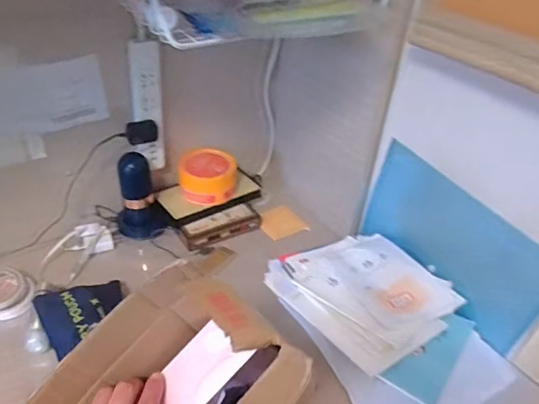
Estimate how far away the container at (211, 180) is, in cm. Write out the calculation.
Opposite edges: (177, 176), (237, 176)
True span ≈ 11.8 cm
Apparent span = 237 − 177 = 60 px
Focal length ≈ 470 px
Depth = focal length × true span ÷ apparent span = 470 × 11.8 ÷ 60 = 92.4 cm
